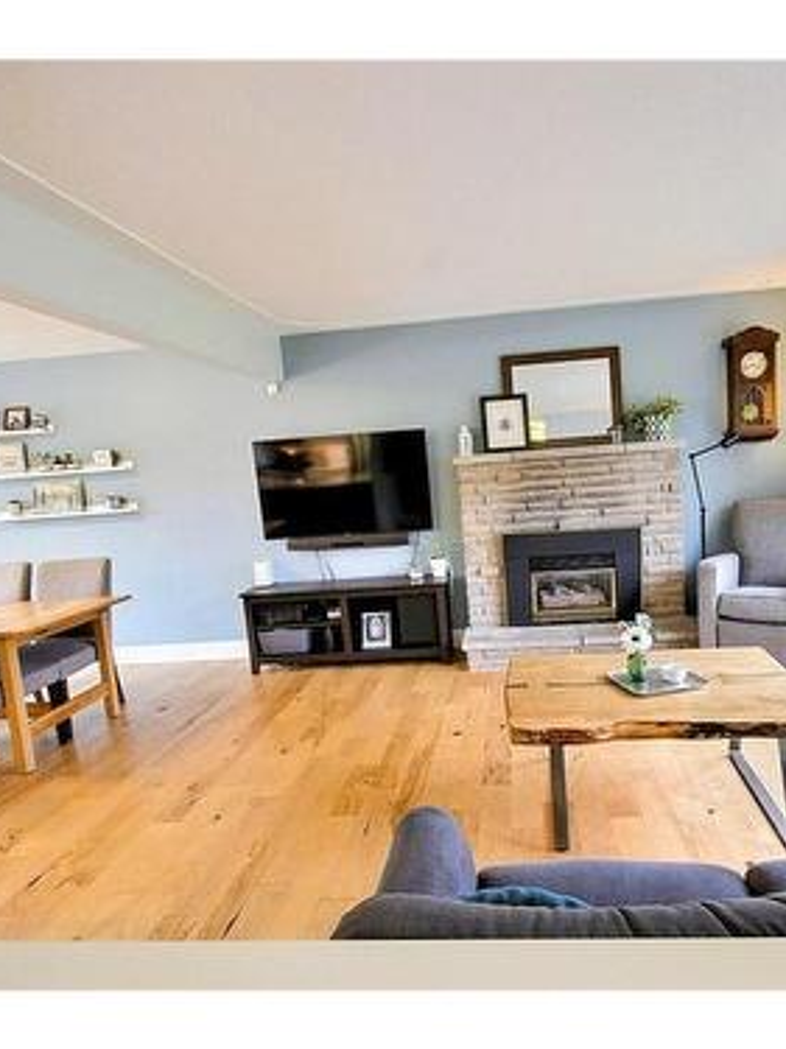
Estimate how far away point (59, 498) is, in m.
4.500
